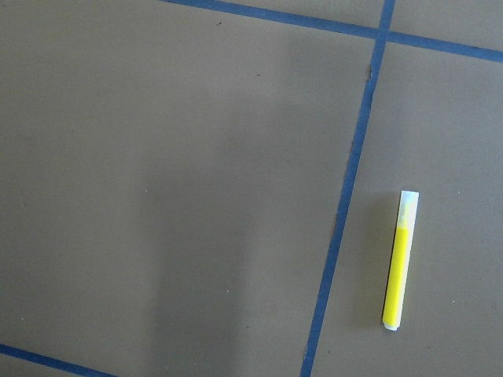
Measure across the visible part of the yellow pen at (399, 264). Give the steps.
Real size: about 13.2 cm
Edges: (390, 329), (410, 191)
Size in pixels = sqrt((410 - 390)^2 + (329 - 191)^2) = 139 px
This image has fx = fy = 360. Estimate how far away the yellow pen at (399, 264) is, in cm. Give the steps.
Distance = focal length * real size / size in pixels = 360 * 13.2 / 139 = 34.2 cm
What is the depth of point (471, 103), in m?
0.34
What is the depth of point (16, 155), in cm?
38.3
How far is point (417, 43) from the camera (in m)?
0.35
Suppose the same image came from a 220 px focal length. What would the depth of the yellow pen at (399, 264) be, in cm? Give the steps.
Distance = focal length * real size / size in pixels = 220 * 13.2 / 139 = 20.9 cm
